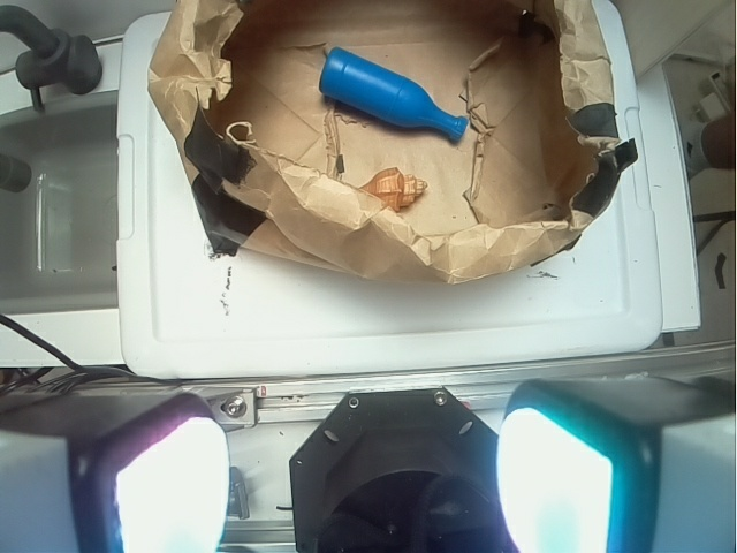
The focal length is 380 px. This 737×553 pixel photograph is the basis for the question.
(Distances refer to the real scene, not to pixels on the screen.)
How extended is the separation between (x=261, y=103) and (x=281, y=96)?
1.8cm

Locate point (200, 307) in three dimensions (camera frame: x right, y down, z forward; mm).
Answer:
(-123, 21, 311)

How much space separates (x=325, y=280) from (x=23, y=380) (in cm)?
29.8

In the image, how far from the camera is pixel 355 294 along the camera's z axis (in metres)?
0.31

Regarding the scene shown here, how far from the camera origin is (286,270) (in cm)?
31.2

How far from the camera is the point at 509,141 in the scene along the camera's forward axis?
305 mm

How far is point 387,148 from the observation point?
0.31 meters

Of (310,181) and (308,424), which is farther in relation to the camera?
(308,424)

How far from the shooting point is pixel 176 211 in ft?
1.03

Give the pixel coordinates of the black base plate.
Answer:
(392, 462)

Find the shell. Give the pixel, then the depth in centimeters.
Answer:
(397,188), 30.0 centimeters

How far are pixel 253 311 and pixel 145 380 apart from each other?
113mm

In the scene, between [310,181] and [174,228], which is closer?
[310,181]

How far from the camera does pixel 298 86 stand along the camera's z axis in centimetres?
31.6

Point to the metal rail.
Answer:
[347, 385]

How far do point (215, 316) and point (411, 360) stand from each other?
163 mm

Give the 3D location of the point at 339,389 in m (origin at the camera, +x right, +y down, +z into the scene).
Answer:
(-0.009, 0.087, 0.307)

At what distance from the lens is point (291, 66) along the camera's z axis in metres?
0.32

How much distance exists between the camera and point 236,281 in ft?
1.02
